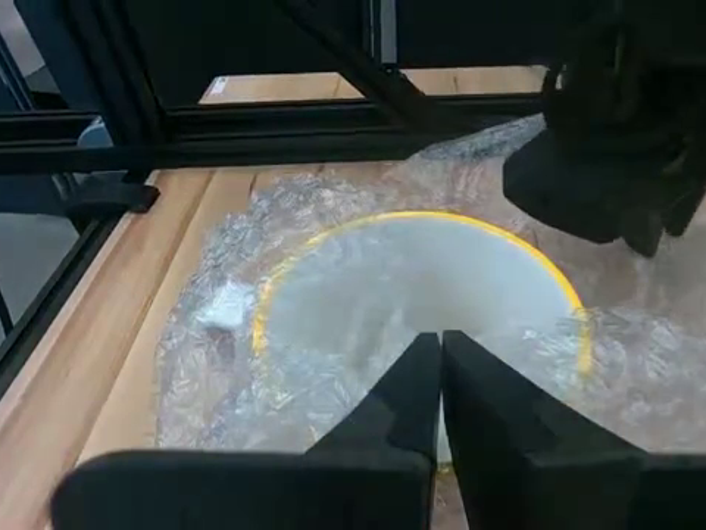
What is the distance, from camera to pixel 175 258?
12.08 inches

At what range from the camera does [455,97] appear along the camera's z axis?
1.279 ft

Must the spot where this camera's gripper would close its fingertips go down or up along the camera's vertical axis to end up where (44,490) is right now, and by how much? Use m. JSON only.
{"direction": "down", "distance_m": 0.075}

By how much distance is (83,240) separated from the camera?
327 millimetres

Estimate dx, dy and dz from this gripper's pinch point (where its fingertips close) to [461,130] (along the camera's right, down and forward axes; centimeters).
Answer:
(6.3, -12.2, 25.0)

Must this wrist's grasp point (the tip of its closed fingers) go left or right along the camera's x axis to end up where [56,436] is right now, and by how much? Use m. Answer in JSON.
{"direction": "left", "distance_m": 0.153}

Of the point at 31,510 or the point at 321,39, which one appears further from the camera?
the point at 321,39

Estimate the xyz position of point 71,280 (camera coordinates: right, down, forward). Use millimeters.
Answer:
(-170, 9, 301)

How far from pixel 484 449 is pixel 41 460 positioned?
22.2 centimetres

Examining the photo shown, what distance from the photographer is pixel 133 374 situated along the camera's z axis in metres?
0.246

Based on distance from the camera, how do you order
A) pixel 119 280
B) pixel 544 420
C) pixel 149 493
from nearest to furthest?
pixel 149 493 → pixel 544 420 → pixel 119 280

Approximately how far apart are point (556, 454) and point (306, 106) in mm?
373

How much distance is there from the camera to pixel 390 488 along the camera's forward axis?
0.034 m

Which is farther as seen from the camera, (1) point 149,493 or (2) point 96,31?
(2) point 96,31

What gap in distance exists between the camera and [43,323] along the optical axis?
27.7 centimetres

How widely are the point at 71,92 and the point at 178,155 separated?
3.34 inches

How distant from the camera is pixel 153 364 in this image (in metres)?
0.249

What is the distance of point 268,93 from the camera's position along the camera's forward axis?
46.6 centimetres

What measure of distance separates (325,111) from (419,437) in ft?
1.166

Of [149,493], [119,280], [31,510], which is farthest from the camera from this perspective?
[119,280]

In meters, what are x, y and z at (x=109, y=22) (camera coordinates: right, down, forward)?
(-0.156, -0.156, 0.318)

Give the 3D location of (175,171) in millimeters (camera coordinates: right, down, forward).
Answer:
(-136, -72, 378)

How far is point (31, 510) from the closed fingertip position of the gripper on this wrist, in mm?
194

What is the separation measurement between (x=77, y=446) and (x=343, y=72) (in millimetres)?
266

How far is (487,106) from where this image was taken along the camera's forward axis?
1.243 ft

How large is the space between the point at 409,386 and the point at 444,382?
18mm

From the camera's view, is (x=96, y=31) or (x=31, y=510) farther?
(x=96, y=31)
